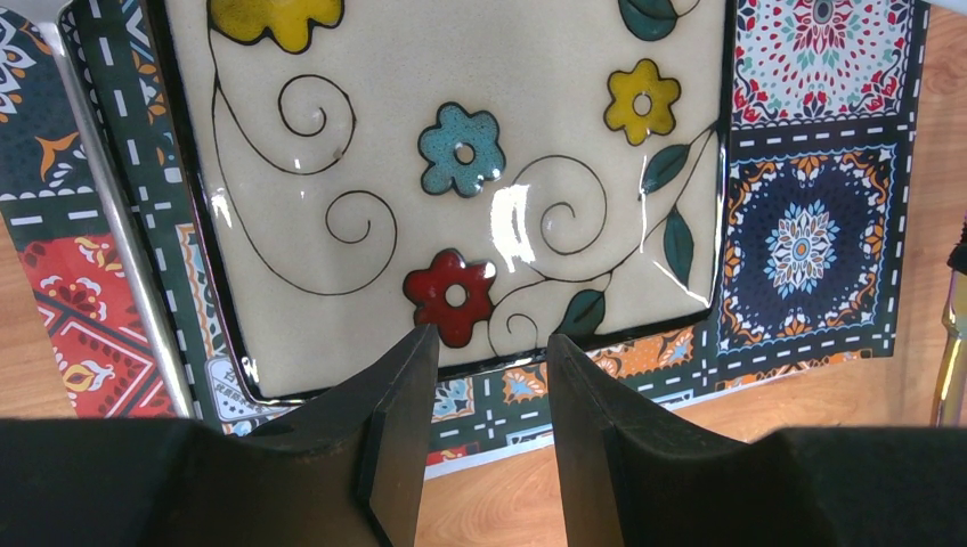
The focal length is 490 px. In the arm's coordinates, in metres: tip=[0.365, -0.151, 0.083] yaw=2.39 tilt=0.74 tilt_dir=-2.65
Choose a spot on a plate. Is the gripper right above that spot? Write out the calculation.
Plate: pixel (454, 154)
Where the gripper would land: (452, 298)
Error right in the picture ≈ 0.000 m
Error up in the picture ≈ 0.057 m
Picture right, in the arm's axes = (cos(yaw), sin(yaw)) = (cos(2.39), sin(2.39)) = (-0.731, 0.683)
Picture up, in the arm's axes = (-sin(yaw), cos(yaw)) = (-0.683, -0.731)
Move = error right × picture right + error up × picture up = 0.000 × (-0.731, 0.683) + 0.057 × (-0.683, -0.731) = (-0.039, -0.042) m
Goal = tip + move = (0.365, -0.151) + (-0.039, -0.042) = (0.326, -0.193) m
Length of the move = √((-0.039)² + (-0.042)²) = 0.057 m
Lined up (within 0.02 m)? 0.057 ≥ 0.02, so no
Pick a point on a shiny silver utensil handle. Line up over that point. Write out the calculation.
Shiny silver utensil handle: pixel (136, 262)
Where the gripper would land: (452, 298)
Error right in the picture ≈ -0.115 m
Error up in the picture ≈ 0.016 m
Picture right, in the arm's axes = (cos(yaw), sin(yaw)) = (cos(2.39), sin(2.39)) = (-0.731, 0.683)
Picture up, in the arm's axes = (-sin(yaw), cos(yaw)) = (-0.683, -0.731)
Move = error right × picture right + error up × picture up = -0.115 × (-0.731, 0.683) + 0.016 × (-0.683, -0.731) = (0.073, -0.090) m
Goal = tip + move = (0.365, -0.151) + (0.073, -0.090) = (0.438, -0.241) m
Length of the move = √(0.073² + (-0.090)²) = 0.116 m
Lined up to begin with (within 0.02 m)? 0.116 ≥ 0.02, so no
